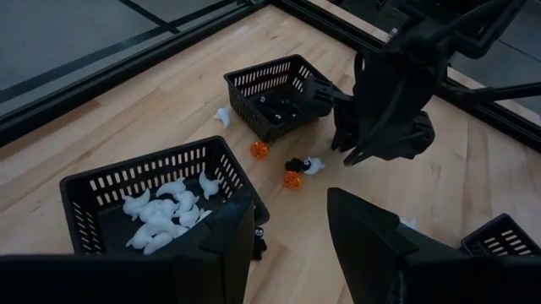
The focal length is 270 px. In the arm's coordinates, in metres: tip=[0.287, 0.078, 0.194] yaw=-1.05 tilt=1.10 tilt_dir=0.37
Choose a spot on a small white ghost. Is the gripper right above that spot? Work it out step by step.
Small white ghost: at (209, 185)
Going straight down, the gripper lands: below the image
Gap right in the image: about -0.035 m
Gap up in the image: about 0.124 m
Image right, in the arm's axes = (cos(yaw), sin(yaw)) = (cos(-1.05), sin(-1.05)) = (0.498, -0.867)
Image up, in the arm's axes = (-sin(yaw), cos(yaw)) = (0.867, 0.498)
Move = gap right * image right + gap up * image up = -0.035 * (0.498, -0.867) + 0.124 * (0.867, 0.498) = (0.090, 0.092) m
Target = tip + move = (0.287, 0.078) + (0.090, 0.092) = (0.377, 0.170) m
Length of the move = sqrt(0.090^2 + 0.092^2) = 0.129 m
Lined up (within 0.02 m)? 0.129 >= 0.02, so no
